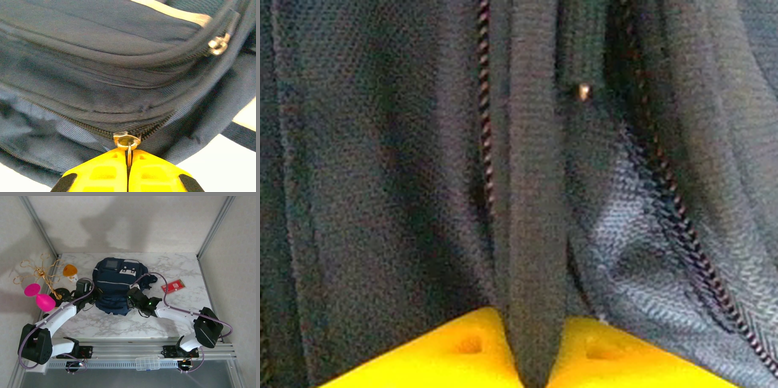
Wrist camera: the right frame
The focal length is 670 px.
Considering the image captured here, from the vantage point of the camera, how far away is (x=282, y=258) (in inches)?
3.85

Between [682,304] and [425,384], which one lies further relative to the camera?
[682,304]

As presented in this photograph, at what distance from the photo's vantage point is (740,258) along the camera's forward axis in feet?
0.29

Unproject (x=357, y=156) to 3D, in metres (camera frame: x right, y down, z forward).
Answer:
(-0.024, -0.006, 0.098)

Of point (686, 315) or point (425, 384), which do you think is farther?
point (686, 315)

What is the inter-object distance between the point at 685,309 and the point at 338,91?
2.40 inches

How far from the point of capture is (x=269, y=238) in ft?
0.32

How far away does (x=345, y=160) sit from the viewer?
0.10 m

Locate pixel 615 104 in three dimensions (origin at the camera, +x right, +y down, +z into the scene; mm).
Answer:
(13, -12, 88)

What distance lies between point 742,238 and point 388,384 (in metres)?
0.05

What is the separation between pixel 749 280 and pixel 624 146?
0.083 feet

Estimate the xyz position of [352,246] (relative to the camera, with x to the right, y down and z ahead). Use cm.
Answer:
(-2.4, 0.8, 9.8)

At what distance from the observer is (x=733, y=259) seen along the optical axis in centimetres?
9.0

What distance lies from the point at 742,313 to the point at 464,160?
0.147 ft

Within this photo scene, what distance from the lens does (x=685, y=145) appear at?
0.279 feet

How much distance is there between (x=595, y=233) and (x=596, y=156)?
0.039 feet

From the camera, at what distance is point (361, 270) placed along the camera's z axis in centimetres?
9.9

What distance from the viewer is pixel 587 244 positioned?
96 millimetres

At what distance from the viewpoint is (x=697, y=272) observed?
0.09 m

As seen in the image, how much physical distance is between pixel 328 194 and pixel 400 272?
16 millimetres
